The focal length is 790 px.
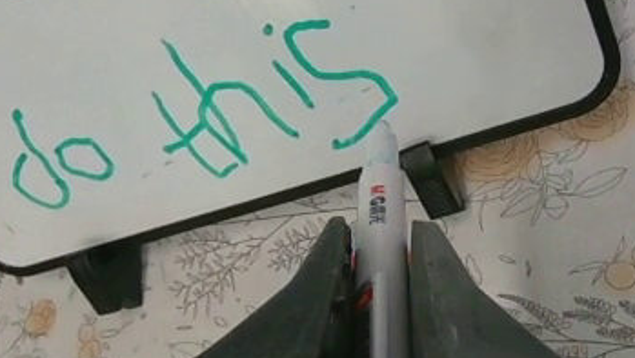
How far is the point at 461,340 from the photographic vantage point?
0.087m

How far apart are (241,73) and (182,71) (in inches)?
0.90

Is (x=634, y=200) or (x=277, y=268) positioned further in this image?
(x=277, y=268)

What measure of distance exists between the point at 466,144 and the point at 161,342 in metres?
0.165

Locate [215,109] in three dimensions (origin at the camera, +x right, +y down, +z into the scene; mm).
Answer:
(-38, -27, 306)

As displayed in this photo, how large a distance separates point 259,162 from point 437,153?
0.071 m

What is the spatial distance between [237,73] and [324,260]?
0.185 metres

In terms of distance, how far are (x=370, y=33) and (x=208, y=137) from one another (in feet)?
0.266

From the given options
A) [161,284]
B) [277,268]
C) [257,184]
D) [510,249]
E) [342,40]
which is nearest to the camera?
[342,40]

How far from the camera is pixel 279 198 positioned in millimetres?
324

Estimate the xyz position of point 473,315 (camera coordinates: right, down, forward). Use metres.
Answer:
(0.019, 0.017, 0.095)

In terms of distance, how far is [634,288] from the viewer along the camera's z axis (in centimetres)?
27.1

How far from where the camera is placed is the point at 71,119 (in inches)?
12.78

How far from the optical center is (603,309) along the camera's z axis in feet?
0.898

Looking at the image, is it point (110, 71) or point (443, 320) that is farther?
point (110, 71)

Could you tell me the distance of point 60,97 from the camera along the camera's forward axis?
1.048 ft

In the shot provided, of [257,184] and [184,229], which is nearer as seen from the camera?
[257,184]

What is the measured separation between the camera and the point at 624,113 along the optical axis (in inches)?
11.56

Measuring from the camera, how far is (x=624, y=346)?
0.873 ft

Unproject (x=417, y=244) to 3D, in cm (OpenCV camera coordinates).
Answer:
(1.6, 1.1, 12.7)

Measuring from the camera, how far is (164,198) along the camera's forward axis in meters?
0.337

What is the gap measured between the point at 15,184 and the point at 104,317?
0.075m

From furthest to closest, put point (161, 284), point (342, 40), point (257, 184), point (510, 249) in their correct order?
point (161, 284)
point (257, 184)
point (510, 249)
point (342, 40)
